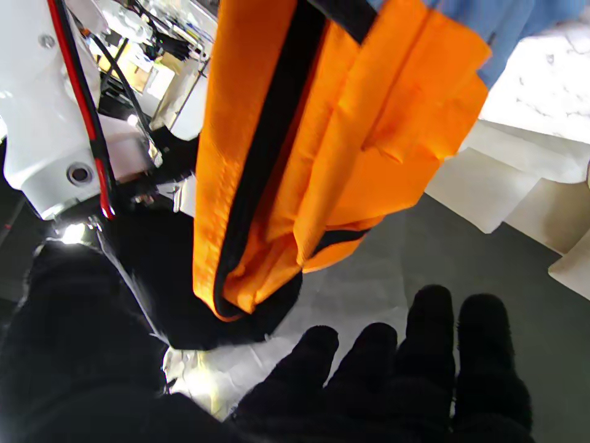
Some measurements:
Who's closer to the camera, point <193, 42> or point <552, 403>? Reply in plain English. Point <552, 403>.
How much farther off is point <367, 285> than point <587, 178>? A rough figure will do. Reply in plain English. Roughly 189 mm.
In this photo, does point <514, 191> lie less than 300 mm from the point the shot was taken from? no
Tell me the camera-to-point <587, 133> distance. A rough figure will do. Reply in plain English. 385 mm, roughly.
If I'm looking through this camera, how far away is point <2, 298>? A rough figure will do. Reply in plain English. 2708 mm, roughly.
